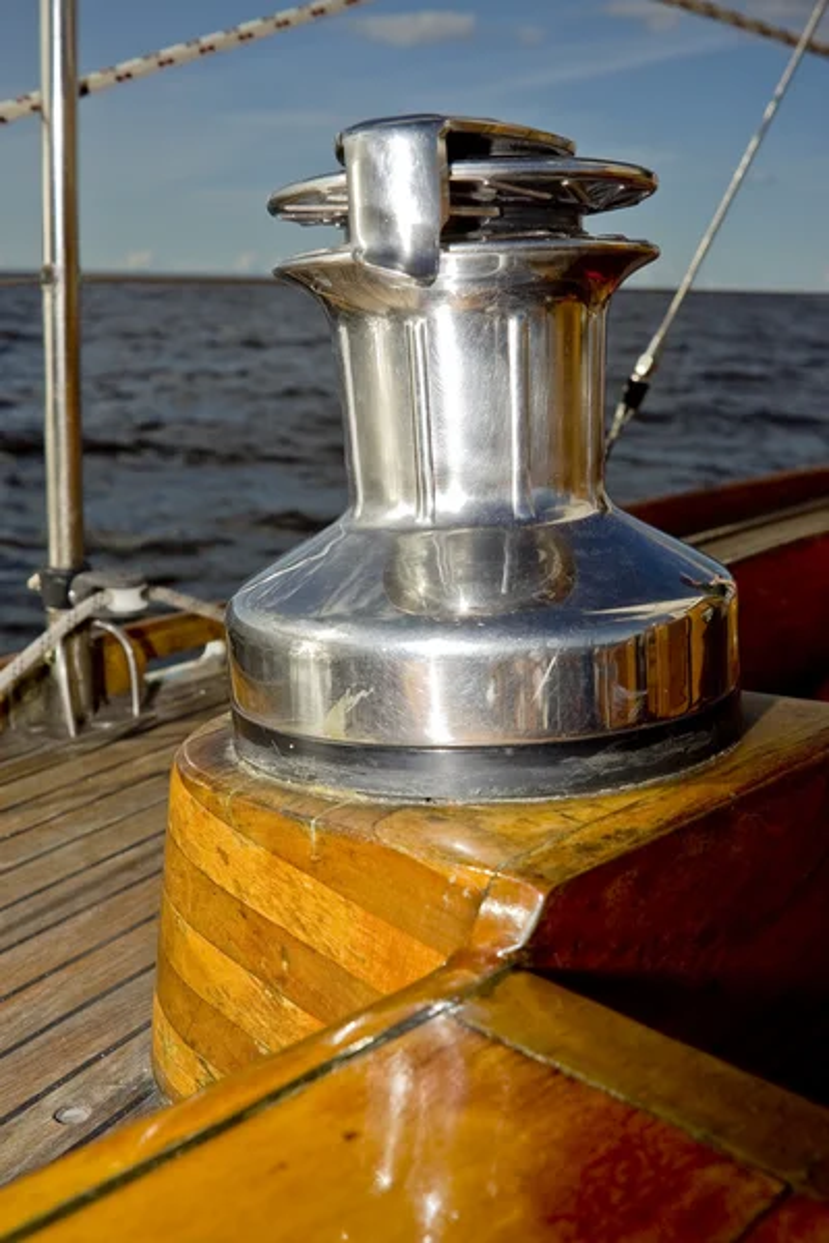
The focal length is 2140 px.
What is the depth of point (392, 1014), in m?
0.672
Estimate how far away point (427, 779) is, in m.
0.781
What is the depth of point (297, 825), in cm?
77.7
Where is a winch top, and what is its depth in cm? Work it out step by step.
Position in the image: (456, 187)
Endpoints: (270, 199), (655, 179)
Apparent span = sqrt((655 - 270)^2 + (199 - 179)^2) = 386 px
Physical span: about 14.0 cm
Depth = focal length * physical span / apparent span = 2140 * 14.0 / 386 = 77.6 cm
